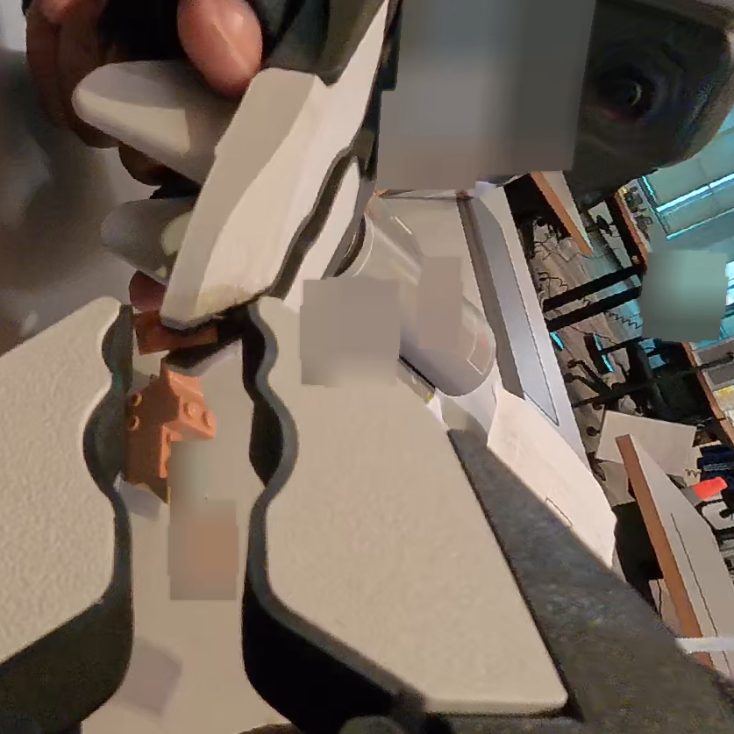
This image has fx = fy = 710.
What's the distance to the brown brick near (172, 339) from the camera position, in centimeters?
13.5
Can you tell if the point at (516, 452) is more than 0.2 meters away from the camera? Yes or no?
Yes.
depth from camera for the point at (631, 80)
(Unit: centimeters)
20.6
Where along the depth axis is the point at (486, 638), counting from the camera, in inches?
2.9
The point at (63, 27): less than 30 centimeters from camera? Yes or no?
Yes.
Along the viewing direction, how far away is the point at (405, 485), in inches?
3.5
